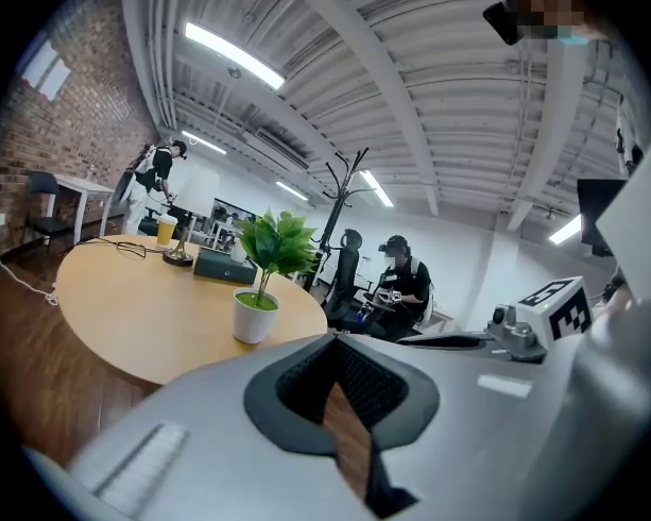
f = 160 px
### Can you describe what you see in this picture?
A wide-angle view of a room with a brick wall and an exposed white ceiling, showing a round wooden table with a potted plant, a lamp and a yellow cup on it, and people in dark tops further back.

### How far does point x=295, y=248 lie from the point of view of this shot?
Roughly 1.0 feet from the viewpoint.

### Does point x=346, y=137 sit beyond the 5.1 feet mark from the camera?
yep

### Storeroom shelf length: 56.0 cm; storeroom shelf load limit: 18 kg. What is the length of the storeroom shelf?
56.0 cm

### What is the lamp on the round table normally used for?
It is used to give light.

### depth check: point x=318, y=222 beyond the plant at x=259, y=293?
yep

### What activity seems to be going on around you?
People seem to be working with equipment.

